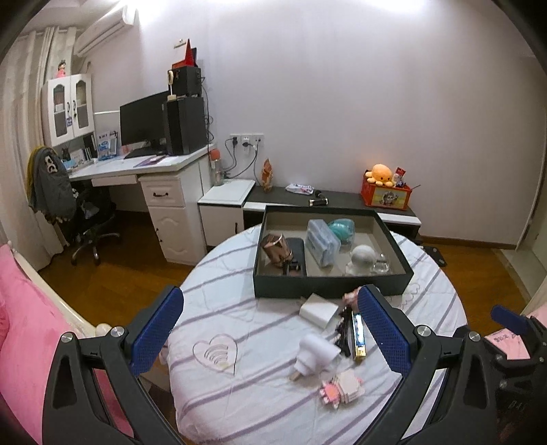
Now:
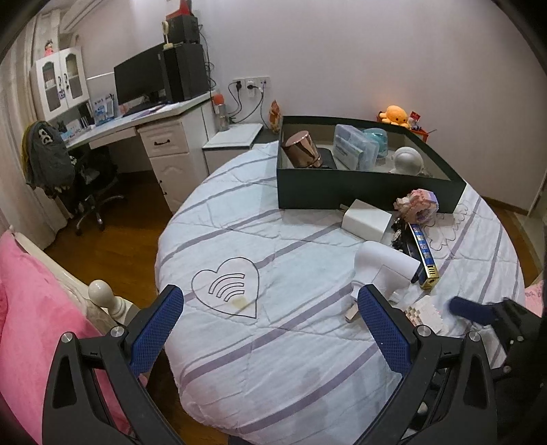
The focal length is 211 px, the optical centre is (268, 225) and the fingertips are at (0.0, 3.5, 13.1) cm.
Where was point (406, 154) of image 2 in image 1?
[361, 253]
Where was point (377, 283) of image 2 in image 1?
[311, 360]
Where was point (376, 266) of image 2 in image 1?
[311, 351]
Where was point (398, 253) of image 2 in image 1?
[327, 343]
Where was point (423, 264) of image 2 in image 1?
[354, 345]
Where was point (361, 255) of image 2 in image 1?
[302, 342]
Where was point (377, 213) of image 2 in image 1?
[327, 306]
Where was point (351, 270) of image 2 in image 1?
[298, 349]
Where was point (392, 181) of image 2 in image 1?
[343, 280]
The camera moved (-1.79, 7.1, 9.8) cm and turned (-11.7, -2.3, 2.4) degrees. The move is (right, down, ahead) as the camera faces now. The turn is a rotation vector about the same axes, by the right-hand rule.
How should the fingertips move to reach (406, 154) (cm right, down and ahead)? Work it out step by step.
In image 1: (361, 253)
Lens distortion: too large to triangulate
Depth ~ 23.5 cm
Right of the camera ~ 19.2 cm
Down from the camera ~ -9.9 cm
From the fingertips = (right, down, depth) - fingertips = (19.2, -9.9, 23.5) - (0.0, 3.5, 13.1) = (19.2, -13.4, 10.4) cm
Would closing now pinch that exact spot? no
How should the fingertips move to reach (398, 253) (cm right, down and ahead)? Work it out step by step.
In image 1: (327, 343)
Lens distortion: too large to triangulate
Depth ~ 14.4 cm
Right of the camera ~ 10.4 cm
Down from the camera ~ 2.2 cm
From the fingertips = (right, down, depth) - fingertips = (10.4, 2.2, 14.4) - (0.0, 3.5, 13.1) = (10.4, -1.3, 1.3) cm
Would closing now pinch that exact spot? no
